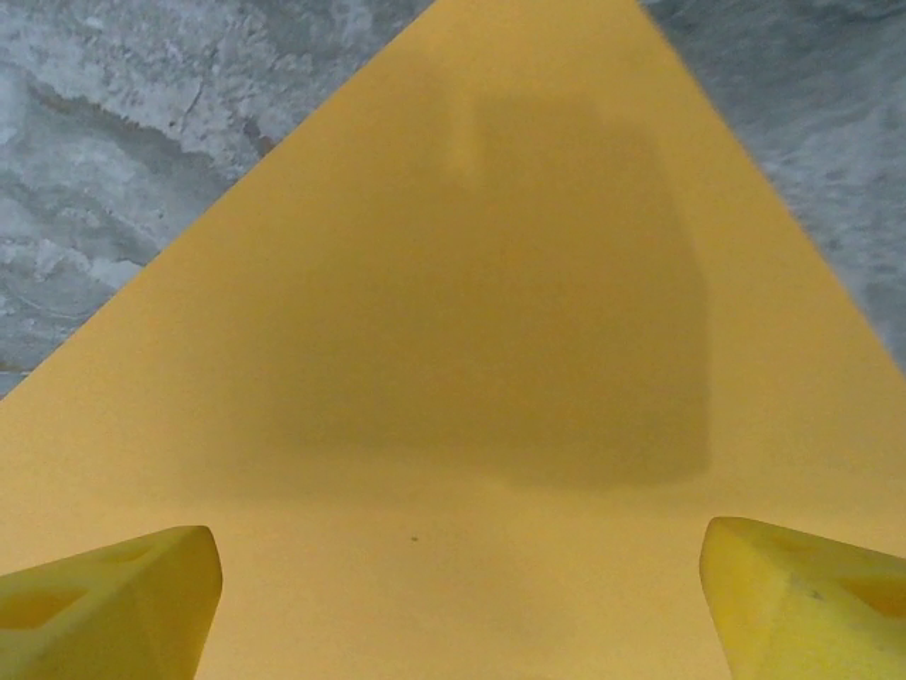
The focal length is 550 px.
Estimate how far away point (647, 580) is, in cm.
11.8
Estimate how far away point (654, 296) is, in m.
0.107
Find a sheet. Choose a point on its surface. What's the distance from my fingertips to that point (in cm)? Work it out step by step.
Where the fingertips would meet: at (461, 550), depth ≈ 9.3 cm
Sheet: at (467, 354), depth ≈ 11.0 cm
Forward = object depth − fingertip depth = 11.0 − 9.3 = 1.7 cm
Right of the fingertips ≈ 0.1 cm
Down from the fingertips ≈ -3.3 cm
Distance = √(forward² + right² + down²) = √(1.7² + 0.1² + (-3.3)²) = 3.7 cm
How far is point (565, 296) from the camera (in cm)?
10.8
